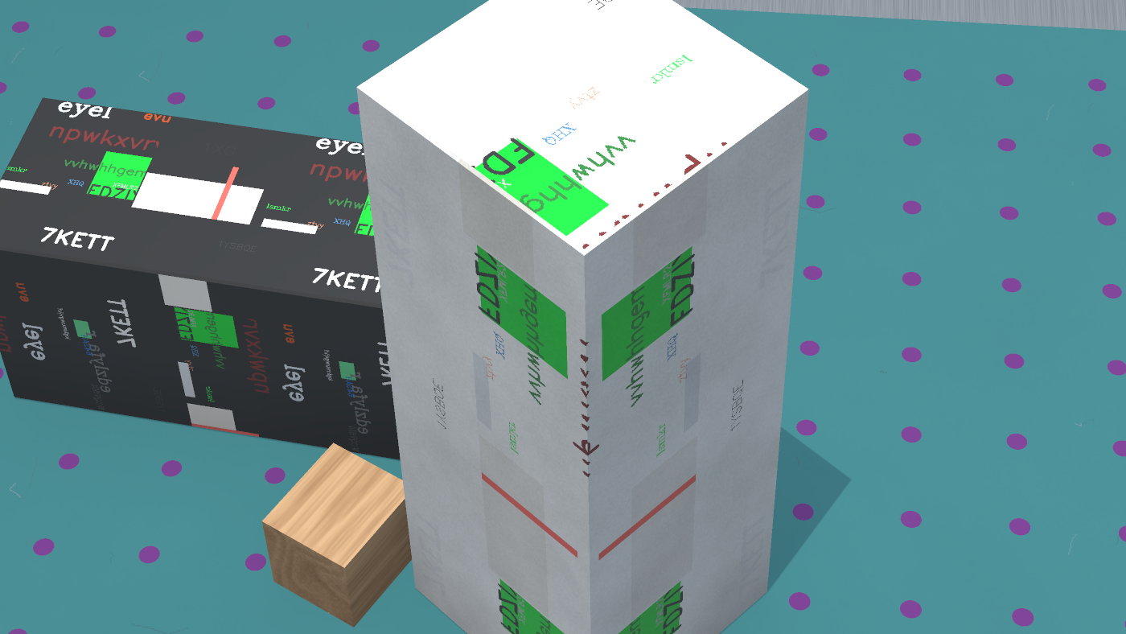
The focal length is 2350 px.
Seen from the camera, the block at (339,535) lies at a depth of 68.1 centimetres.
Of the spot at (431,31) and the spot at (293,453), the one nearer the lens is the spot at (293,453).
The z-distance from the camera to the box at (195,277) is 69.0 centimetres.
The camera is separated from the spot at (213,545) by 71.7 centimetres.
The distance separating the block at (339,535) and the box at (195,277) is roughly 8.7 centimetres.
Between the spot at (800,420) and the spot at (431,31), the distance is 22.2 centimetres.
